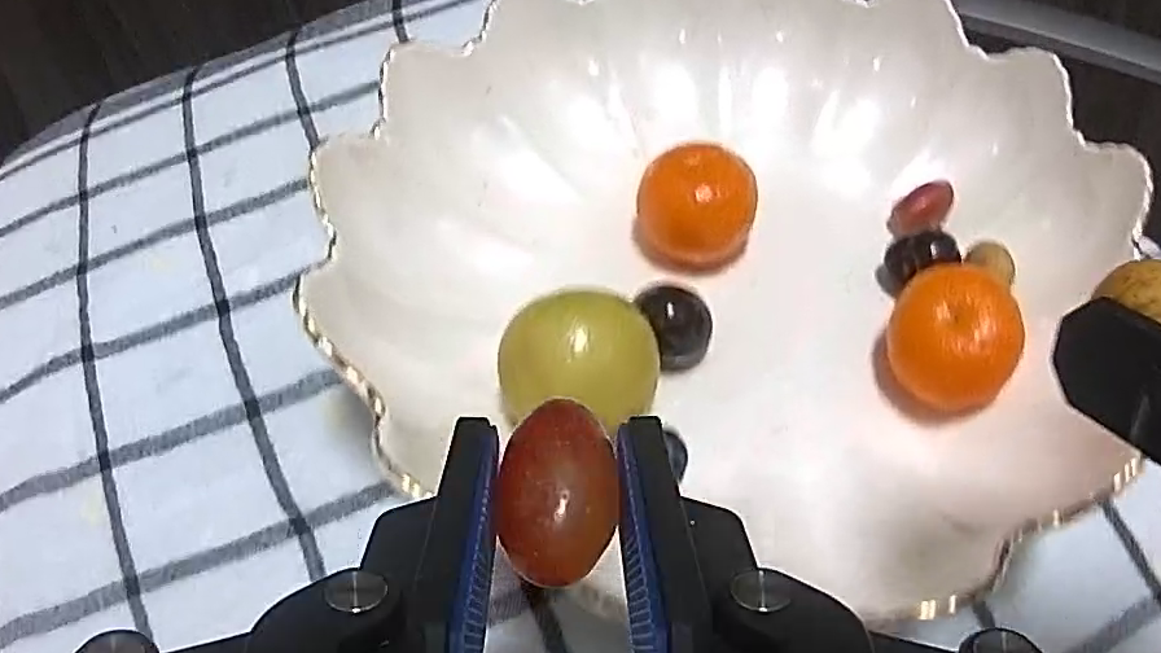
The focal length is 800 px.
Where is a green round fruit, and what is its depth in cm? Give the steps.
Position in the image: (575, 351)
Edges: (498, 362), (660, 362)
Size in the image = 660 - 498 = 162 px
True size: about 4.6 cm
Depth = focal length * true size / size in the image = 800 * 4.6 / 162 = 22.7 cm
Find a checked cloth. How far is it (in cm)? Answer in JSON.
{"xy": [73, 369], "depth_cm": 27.3}
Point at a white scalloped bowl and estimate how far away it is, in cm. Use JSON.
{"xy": [732, 82], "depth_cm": 33.6}
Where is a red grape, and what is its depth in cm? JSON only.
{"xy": [557, 492], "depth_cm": 10.9}
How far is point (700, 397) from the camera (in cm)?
25.3
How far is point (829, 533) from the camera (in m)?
0.21
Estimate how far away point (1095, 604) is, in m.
0.19
